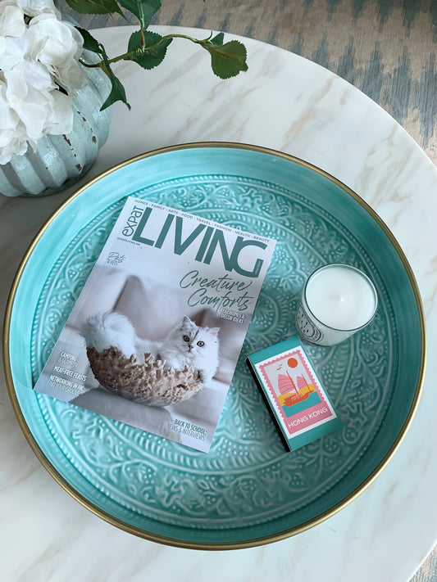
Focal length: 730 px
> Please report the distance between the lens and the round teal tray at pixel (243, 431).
approx. 84.0 centimeters
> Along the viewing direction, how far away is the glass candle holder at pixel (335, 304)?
approx. 83.9 centimeters
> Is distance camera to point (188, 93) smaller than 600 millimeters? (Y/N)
N
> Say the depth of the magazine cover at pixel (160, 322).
approx. 87.5 centimeters
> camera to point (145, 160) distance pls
approx. 92.9 centimeters
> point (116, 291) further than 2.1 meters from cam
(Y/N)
N
